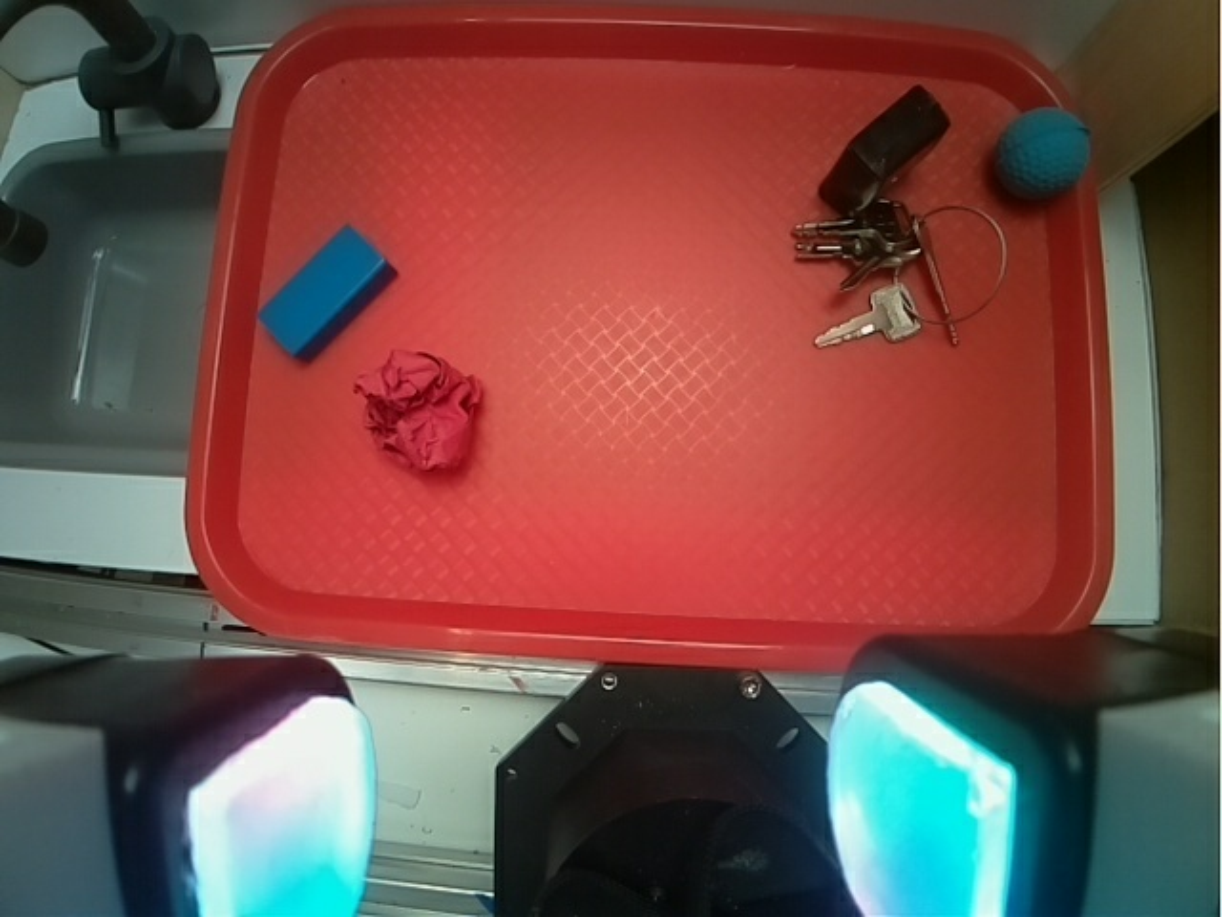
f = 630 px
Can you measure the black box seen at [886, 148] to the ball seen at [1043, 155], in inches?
Around 3.1 inches.
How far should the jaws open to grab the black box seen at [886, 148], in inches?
Somewhere near 0.9 inches.
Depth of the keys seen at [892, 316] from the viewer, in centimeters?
28.3 centimeters, roughly.
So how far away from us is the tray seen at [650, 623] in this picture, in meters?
Close to 0.273 meters.
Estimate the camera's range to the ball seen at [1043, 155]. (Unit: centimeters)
Depth: 26.2 centimeters.
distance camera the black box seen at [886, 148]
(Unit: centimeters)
25.7 centimeters or so.
